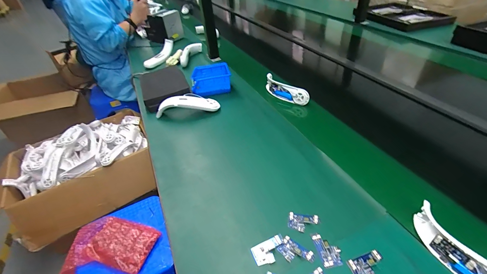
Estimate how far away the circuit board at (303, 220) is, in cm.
44.1
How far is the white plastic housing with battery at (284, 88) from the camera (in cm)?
79.1
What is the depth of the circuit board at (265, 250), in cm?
40.7
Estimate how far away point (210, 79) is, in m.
0.812
